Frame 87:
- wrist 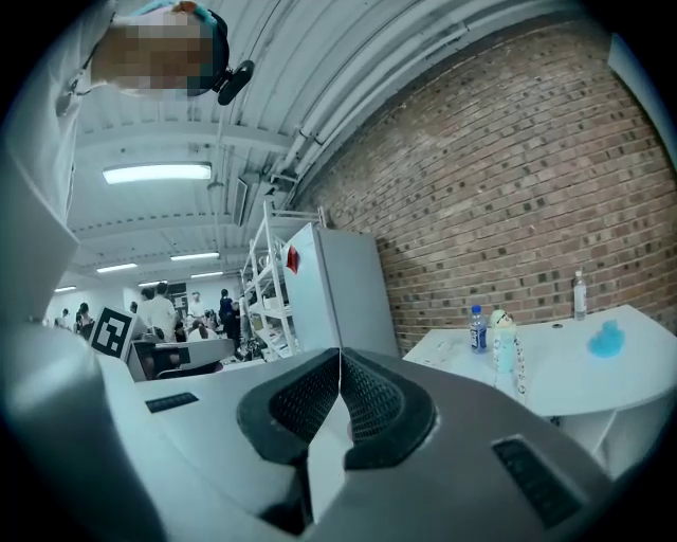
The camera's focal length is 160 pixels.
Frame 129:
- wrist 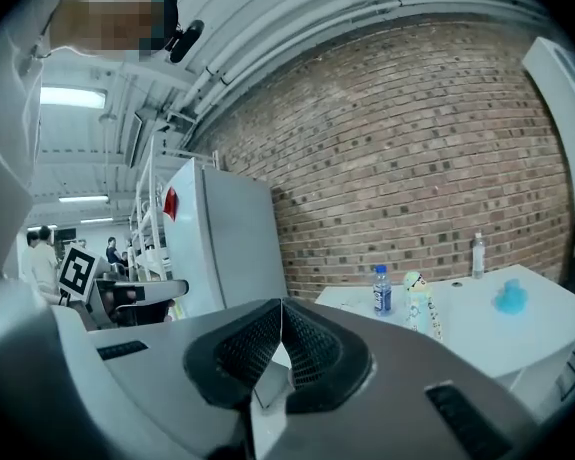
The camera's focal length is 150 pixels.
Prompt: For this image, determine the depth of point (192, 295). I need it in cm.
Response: 67 cm

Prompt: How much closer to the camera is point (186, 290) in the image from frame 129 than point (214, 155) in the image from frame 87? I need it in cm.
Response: 114 cm

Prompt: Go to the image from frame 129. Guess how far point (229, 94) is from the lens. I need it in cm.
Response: 119 cm

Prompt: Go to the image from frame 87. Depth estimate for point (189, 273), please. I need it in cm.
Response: 351 cm

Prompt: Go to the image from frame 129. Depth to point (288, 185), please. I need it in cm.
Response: 100 cm

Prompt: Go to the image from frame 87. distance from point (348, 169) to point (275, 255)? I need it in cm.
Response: 104 cm

